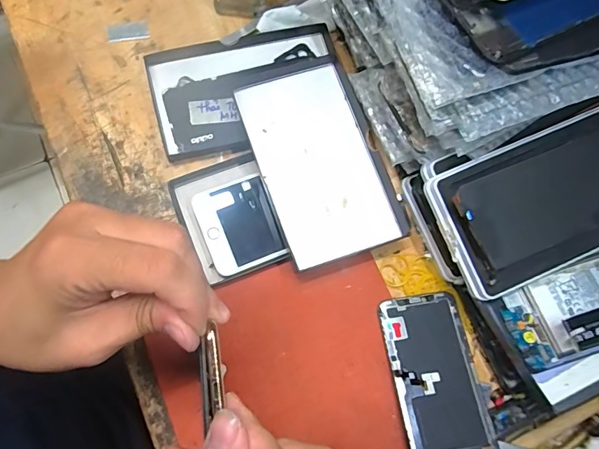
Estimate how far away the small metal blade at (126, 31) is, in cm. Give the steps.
Endpoints: (107, 34), (149, 30)
Actual size ~ 4.1 cm
Apparent size = sqrt((149 - 107)**2 + (34 - 30)**2) = 42 px
Focal length ~ 430 px
Depth = focal length * actual size / apparent size = 430 * 4.1 / 42 = 42.0 cm
